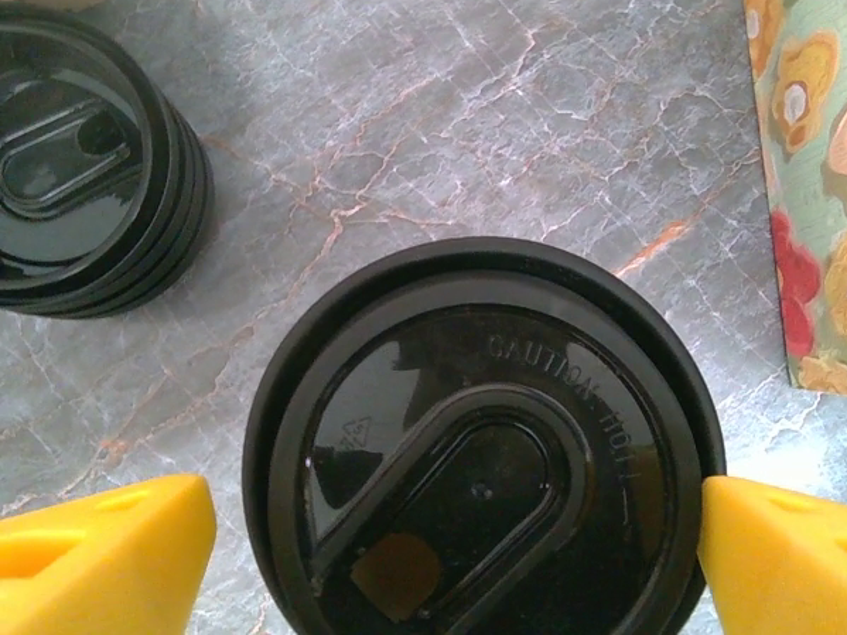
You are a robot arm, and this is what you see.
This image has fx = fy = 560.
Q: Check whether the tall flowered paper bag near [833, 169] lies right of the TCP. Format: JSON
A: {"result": true}
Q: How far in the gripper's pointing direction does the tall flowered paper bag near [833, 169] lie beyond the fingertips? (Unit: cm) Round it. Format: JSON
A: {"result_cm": 11}
